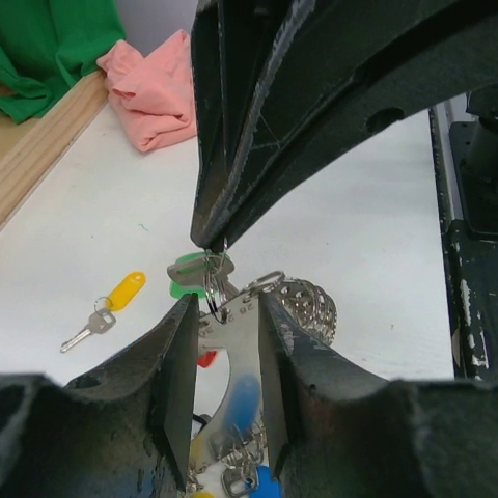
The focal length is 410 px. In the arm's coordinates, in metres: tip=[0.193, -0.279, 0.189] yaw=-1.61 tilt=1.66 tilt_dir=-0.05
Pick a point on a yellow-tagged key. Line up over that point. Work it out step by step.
Yellow-tagged key: at (134, 282)
Where the gripper would land: (229, 309)
Gap right in the picture ≈ -0.120 m
Gap up in the picture ≈ 0.160 m
Picture right, in the arm's axes = (cos(yaw), sin(yaw)) = (cos(-1.61), sin(-1.61)) = (-0.039, -0.999)
Picture up, in the arm's axes = (-sin(yaw), cos(yaw)) = (0.999, -0.039)
Move = gap right × picture right + gap up × picture up = -0.120 × (-0.039, -0.999) + 0.160 × (0.999, -0.039) = (0.165, 0.114) m
Target = tip + move = (0.193, -0.279) + (0.165, 0.114) = (0.358, -0.165) m
Length of the move = √(0.165² + 0.114²) = 0.201 m
Already lined up (within 0.02 m)? 0.201 ≥ 0.02, so no
